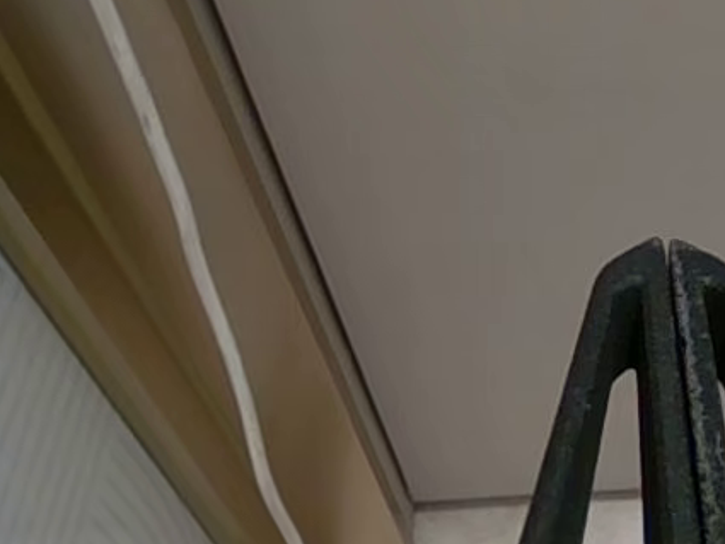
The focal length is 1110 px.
Estimate the camera's range to pixel column 377, row 300. No need to be exact. 0.66m
Depth reading at pixel column 437, row 179? No need to be exact. 0.58m
Of pixel column 458, row 405 and pixel column 121, row 314, which sits deeper in the scene? pixel column 458, row 405
how much farther is pixel column 638, row 212 compared to pixel column 9, row 386
No need to be exact. 0.08m
Compute the depth of pixel column 507, row 43 in camera coordinates. No need to be exact. 0.51m
